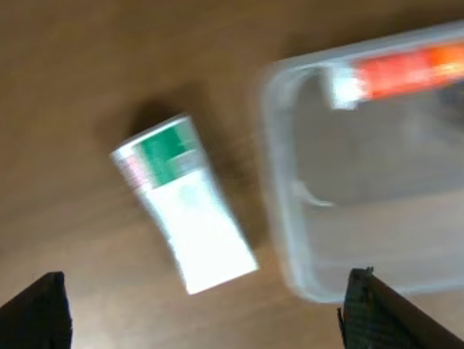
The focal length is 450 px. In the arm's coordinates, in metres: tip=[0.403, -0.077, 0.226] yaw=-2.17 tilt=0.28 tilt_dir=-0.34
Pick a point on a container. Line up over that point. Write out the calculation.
Container: at (399, 201)
Where the gripper would land: (234, 123)
Gap right in the picture ≈ 0.121 m
Gap up in the picture ≈ -0.055 m
Picture right, in the arm's axes = (cos(yaw), sin(yaw)) = (cos(-2.17), sin(-2.17)) = (-0.564, -0.826)
Picture up, in the arm's axes = (-sin(yaw), cos(yaw)) = (0.826, -0.564)
Move = gap right · picture right + gap up · picture up = 0.121 · (-0.564, -0.826) + (-0.055) · (0.826, -0.564) = (-0.114, -0.069) m
New position = tip + move = (0.403, -0.077) + (-0.114, -0.069) = (0.289, -0.146) m
Length of the move = √((-0.114)² + (-0.069)²) = 0.133 m
Lined up to begin with (within 0.02 m)? 0.133 ≥ 0.02, so no
